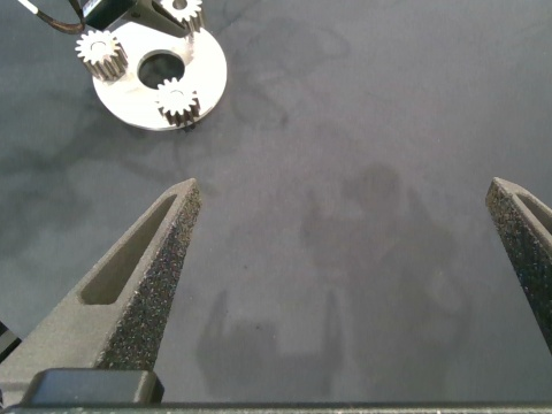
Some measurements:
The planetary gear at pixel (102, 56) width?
Around 41 millimetres
